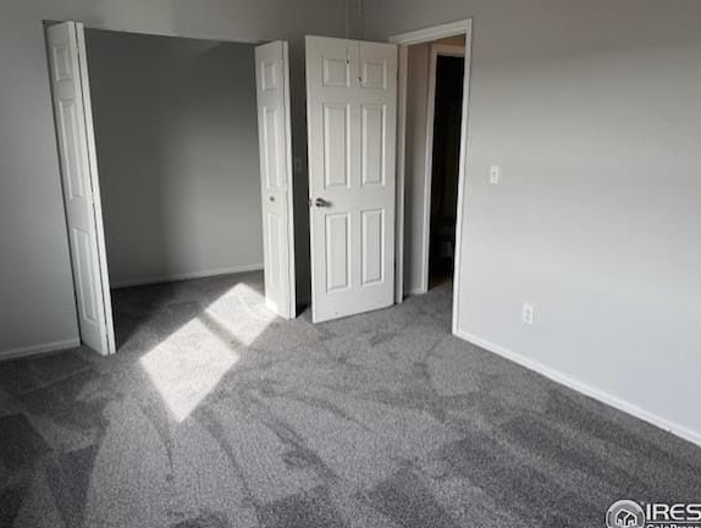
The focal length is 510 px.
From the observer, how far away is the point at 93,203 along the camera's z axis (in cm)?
321

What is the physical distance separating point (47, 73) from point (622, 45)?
3296 mm

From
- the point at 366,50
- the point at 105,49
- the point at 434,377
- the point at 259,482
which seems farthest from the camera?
the point at 105,49

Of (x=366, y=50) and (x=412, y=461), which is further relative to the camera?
(x=366, y=50)

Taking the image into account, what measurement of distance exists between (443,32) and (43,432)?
3.41m

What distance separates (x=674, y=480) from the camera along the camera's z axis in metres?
2.20

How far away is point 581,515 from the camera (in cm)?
201

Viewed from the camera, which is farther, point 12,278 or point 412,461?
point 12,278

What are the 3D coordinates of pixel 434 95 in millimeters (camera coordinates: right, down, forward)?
(713, -1429, 4288)

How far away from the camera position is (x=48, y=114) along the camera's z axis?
322 centimetres

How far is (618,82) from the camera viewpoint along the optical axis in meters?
2.51

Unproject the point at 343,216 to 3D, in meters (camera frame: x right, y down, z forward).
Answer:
(-0.05, -0.36, 3.93)

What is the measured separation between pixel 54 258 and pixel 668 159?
12.0 ft

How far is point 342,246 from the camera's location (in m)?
3.98

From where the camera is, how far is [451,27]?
3.43 m

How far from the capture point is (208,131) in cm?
504

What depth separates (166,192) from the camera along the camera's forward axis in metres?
4.99

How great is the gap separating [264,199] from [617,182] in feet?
8.44

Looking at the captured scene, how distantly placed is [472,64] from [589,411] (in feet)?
7.30

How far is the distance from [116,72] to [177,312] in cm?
222

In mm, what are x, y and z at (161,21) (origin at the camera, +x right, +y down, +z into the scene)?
(-1268, -1632, 3435)

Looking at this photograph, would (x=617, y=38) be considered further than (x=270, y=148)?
No

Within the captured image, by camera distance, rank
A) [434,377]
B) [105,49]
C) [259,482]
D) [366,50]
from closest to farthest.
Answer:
[259,482] → [434,377] → [366,50] → [105,49]
